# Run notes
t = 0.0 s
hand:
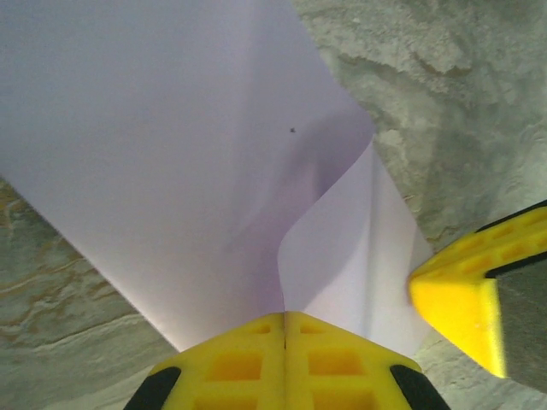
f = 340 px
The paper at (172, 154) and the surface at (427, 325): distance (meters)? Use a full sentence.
The 3D distance between the paper at (172, 154) and the surface at (427, 325) comes to 0.128 metres.
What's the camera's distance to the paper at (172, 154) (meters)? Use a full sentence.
The paper at (172, 154) appears at a camera distance of 0.095 metres.
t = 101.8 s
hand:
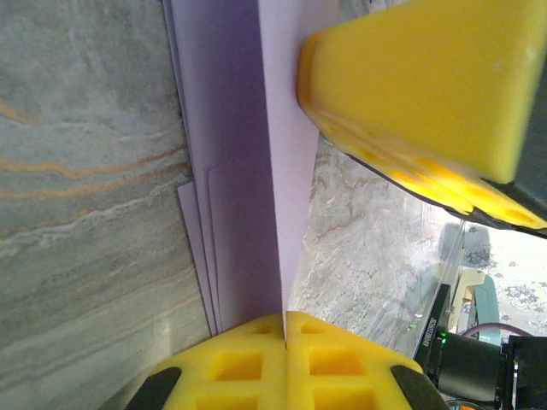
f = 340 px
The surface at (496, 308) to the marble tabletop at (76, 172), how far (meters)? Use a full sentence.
The marble tabletop at (76, 172) lies at a distance from the surface at (496, 308) of about 0.592 metres.
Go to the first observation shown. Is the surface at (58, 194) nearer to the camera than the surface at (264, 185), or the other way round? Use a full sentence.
Comparing how far the surface at (264, 185) and the surface at (58, 194) are from the camera, the nearer is the surface at (58, 194).
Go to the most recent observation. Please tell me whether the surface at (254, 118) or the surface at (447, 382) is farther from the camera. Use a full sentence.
From the camera's viewpoint, the farther of the surface at (254, 118) and the surface at (447, 382) is the surface at (447, 382).
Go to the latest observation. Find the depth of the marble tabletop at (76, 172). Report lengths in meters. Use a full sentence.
The depth of the marble tabletop at (76, 172) is 0.053 metres.
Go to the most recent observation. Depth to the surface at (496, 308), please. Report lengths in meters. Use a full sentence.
The distance between the lens and the surface at (496, 308) is 0.496 metres.
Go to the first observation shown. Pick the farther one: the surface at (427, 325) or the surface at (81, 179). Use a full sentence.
Between the surface at (427, 325) and the surface at (81, 179), the more distant from the lens is the surface at (427, 325).
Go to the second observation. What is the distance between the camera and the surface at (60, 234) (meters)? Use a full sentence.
Relative to the camera, the surface at (60, 234) sits at a depth of 0.051 metres.
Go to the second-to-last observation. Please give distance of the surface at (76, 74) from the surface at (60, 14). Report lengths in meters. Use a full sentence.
The 3D distance between the surface at (76, 74) and the surface at (60, 14) comes to 0.015 metres.
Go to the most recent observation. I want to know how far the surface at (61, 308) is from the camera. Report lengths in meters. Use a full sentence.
The range from the camera to the surface at (61, 308) is 0.053 metres.
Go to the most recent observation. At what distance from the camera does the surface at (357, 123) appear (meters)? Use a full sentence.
Seen from the camera, the surface at (357, 123) lies at a depth of 0.064 metres.
